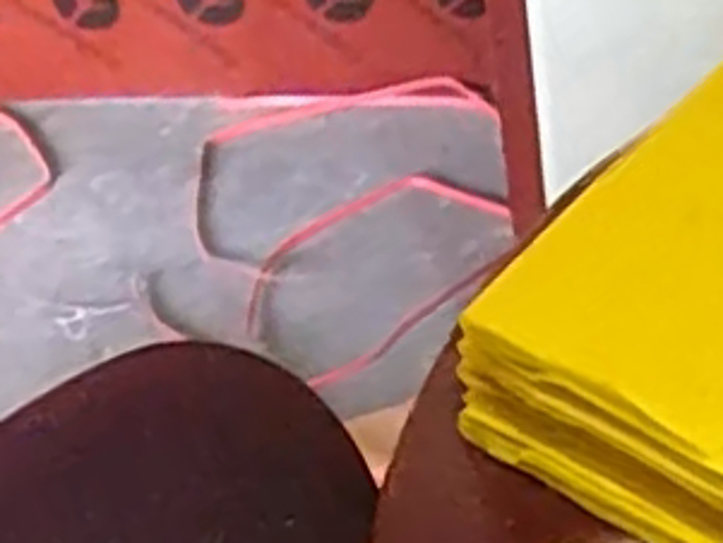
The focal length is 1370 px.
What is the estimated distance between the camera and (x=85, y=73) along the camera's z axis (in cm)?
155.3

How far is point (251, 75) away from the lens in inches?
60.70

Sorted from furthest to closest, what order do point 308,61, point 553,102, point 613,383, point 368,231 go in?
point 308,61, point 368,231, point 553,102, point 613,383

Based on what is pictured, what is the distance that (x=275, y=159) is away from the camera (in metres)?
1.460

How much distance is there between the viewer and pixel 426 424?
1.667 ft

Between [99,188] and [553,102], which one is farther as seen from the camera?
[99,188]

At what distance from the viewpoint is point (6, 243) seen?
1426mm

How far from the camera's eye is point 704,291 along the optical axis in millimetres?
445

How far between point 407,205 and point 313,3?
26.7 cm

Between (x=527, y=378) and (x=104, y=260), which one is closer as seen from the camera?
(x=527, y=378)

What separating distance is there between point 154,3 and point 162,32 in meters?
0.038

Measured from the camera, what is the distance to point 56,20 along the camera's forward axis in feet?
4.949

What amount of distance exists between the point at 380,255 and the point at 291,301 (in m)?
0.096

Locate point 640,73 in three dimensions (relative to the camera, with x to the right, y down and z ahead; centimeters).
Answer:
(16.2, -11.5, 78.6)

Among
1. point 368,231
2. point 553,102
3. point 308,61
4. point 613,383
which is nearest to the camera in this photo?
point 613,383

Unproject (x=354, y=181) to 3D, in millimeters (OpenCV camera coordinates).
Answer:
(-7, -93, 1425)

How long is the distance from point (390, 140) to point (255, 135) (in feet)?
0.492

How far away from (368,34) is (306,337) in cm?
38.6

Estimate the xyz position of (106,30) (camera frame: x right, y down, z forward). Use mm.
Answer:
(-273, -261, 1513)

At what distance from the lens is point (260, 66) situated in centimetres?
153.6

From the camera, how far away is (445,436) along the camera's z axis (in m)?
0.503

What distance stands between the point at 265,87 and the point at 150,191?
19.8cm
